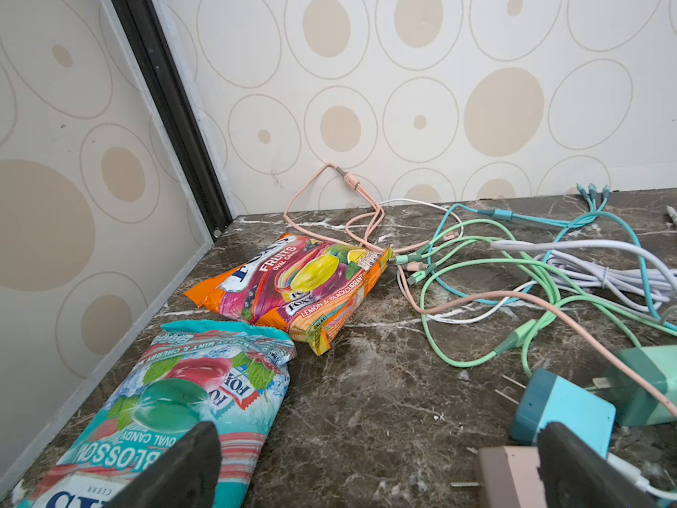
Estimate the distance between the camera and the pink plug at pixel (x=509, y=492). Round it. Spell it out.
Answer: six inches
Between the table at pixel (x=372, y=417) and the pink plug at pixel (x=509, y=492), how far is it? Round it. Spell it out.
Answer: four inches
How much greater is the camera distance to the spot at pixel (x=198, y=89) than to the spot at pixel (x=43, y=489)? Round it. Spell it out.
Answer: ten inches
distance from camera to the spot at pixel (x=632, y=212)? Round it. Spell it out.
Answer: fourteen inches
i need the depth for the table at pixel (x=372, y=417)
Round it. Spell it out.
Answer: eight inches
